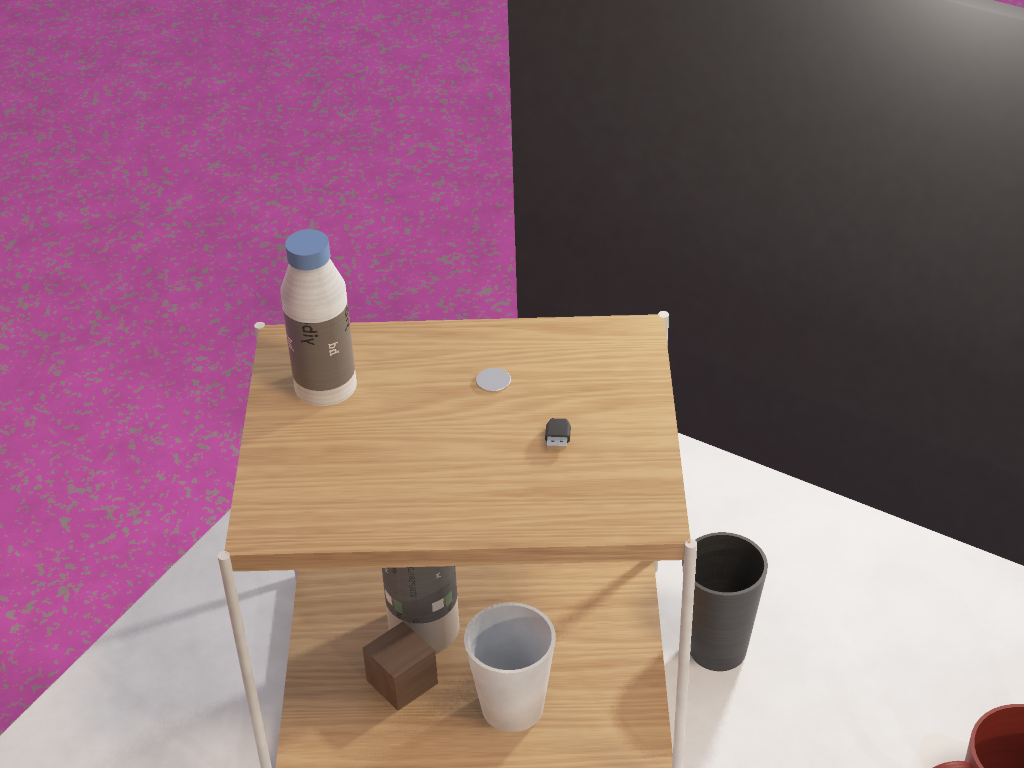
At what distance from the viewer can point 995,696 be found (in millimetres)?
1415

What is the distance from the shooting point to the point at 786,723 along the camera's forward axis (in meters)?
1.400

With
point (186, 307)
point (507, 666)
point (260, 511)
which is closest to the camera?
point (260, 511)

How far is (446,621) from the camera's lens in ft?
4.687

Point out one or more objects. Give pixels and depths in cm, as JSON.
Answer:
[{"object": "coin", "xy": [493, 380], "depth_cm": 128.1}, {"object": "plug", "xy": [557, 433], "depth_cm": 122.7}]

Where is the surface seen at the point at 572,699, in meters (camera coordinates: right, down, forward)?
(0.049, 0.257, 1.404)

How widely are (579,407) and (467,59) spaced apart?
91.09 inches

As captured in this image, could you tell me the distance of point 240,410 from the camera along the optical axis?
2698 mm

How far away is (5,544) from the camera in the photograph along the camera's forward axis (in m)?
2.495

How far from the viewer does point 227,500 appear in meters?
2.550

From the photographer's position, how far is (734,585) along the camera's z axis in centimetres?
144.1

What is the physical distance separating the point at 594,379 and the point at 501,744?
12.26 inches

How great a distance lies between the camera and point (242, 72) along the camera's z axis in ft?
11.337

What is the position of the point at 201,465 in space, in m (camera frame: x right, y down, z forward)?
(-0.469, 0.123, 2.607)

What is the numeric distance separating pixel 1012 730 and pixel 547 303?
2.722ft

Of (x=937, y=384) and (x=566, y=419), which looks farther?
(x=937, y=384)

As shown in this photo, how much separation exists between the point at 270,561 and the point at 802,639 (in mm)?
518

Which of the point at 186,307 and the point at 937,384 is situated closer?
the point at 937,384
